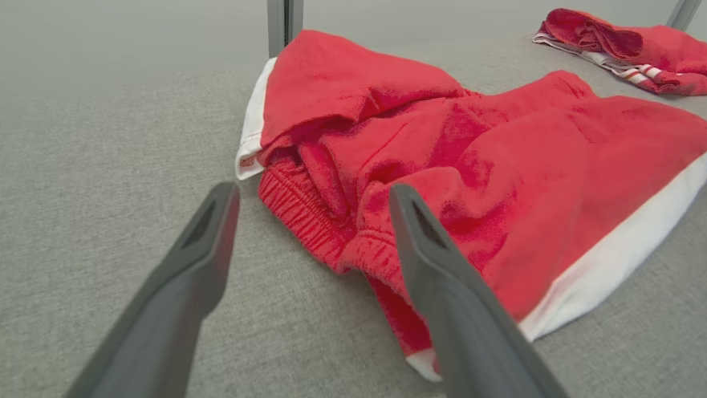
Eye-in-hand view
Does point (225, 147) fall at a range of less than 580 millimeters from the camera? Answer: Yes
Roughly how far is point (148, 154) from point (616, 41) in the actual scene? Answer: Somewhere around 455 millimeters.
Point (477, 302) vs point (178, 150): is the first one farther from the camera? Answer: No
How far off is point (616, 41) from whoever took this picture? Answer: Looks like 408 millimeters.
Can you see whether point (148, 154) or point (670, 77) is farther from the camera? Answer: Point (670, 77) is the more distant one.
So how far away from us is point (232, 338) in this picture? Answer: It's about 161 millimeters away.
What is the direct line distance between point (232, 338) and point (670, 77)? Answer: Looks like 432 millimeters.
